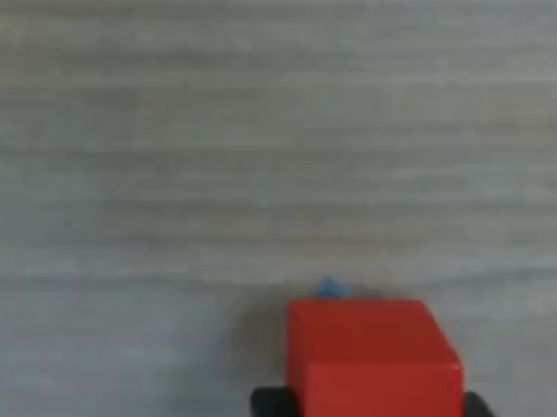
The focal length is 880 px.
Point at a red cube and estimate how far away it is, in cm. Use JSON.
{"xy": [373, 369], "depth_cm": 14.2}
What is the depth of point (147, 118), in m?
0.165
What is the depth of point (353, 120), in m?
0.166
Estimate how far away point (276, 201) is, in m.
0.170
